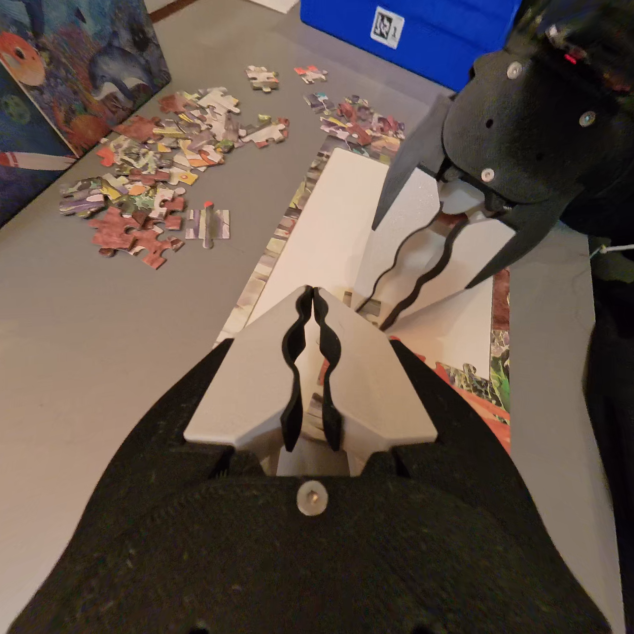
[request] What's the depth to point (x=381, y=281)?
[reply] ~22.7 centimetres
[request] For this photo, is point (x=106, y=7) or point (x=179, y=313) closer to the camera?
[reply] Point (x=179, y=313)
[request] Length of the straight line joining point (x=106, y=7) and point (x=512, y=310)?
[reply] ~42.6 centimetres
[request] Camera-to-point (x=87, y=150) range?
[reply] ~23.5 centimetres
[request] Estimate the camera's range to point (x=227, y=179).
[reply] ~24.9 centimetres
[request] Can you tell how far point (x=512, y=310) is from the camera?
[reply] ~23.6 centimetres
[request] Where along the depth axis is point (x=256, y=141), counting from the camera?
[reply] ~27.4 centimetres
